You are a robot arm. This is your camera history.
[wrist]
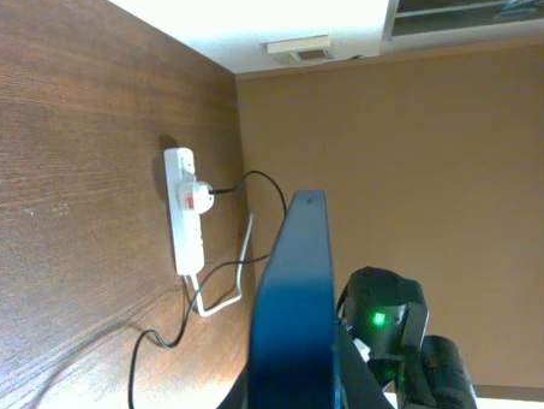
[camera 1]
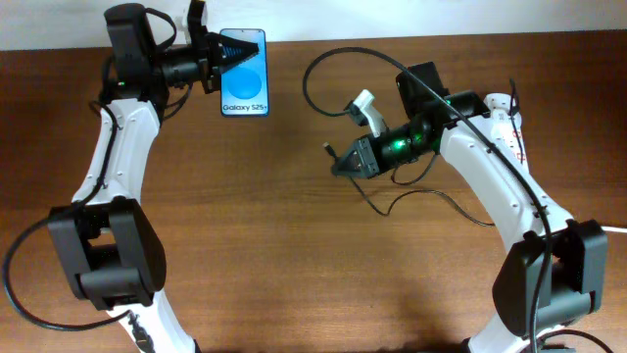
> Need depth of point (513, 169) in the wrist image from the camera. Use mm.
847 mm
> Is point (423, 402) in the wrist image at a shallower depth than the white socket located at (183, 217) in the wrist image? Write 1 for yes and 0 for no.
1
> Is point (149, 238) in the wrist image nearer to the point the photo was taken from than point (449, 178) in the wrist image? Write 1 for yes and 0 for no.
1
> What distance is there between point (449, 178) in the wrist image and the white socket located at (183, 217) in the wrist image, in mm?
617 mm
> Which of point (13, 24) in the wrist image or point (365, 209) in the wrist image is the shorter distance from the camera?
Point (13, 24) in the wrist image
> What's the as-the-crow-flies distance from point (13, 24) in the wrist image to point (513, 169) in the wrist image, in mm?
925 mm
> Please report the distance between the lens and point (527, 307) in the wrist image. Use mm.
881 mm
